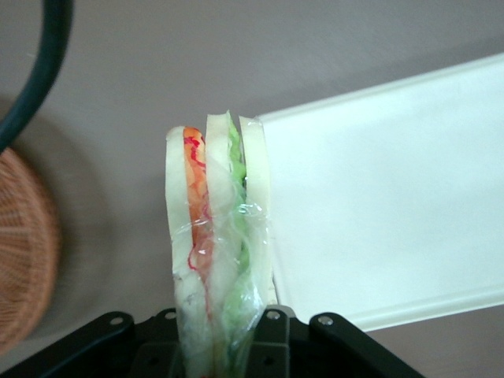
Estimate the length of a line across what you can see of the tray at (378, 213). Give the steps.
Real size ≈ 27.1 cm
Edge pixels: (381, 86), (403, 324)
Size in the image = sqrt((403 - 381)^2 + (324 - 86)^2) = 239 px
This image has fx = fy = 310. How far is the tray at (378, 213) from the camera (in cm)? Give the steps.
Distance = focal length * real size / size in the image = 310 * 27.1 / 239 = 35.2 cm
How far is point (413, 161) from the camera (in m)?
0.323
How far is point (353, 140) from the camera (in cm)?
32.0
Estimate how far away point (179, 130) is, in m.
0.130
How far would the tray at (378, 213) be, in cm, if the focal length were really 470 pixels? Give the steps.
Distance = focal length * real size / size in the image = 470 * 27.1 / 239 = 53.3 cm
